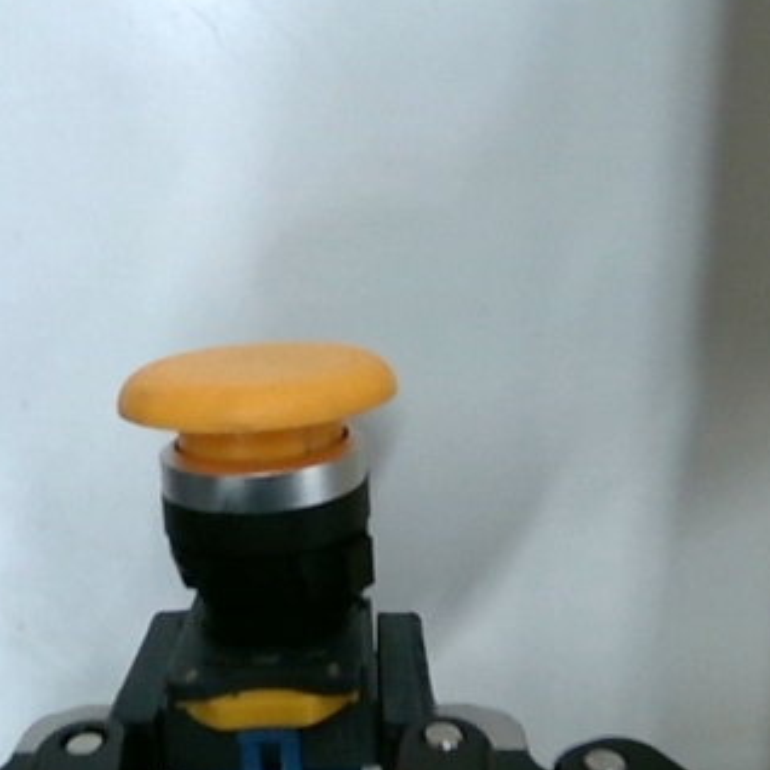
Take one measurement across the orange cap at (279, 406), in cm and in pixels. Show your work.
True span ≈ 3.6 cm
Edges: (122, 415), (385, 401)
Span in pixels = √((385 - 122)² + (415 - 401)²) = 263 px
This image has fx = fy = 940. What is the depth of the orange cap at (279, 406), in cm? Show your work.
Depth = focal length · true span / span in pixels = 940 · 3.6 / 263 = 12.9 cm
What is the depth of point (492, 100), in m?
0.179
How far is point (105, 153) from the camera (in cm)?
18.0
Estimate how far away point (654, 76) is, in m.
0.179
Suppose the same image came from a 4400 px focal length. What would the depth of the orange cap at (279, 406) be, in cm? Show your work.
Depth = focal length · true span / span in pixels = 4400 · 3.6 / 263 = 60.2 cm
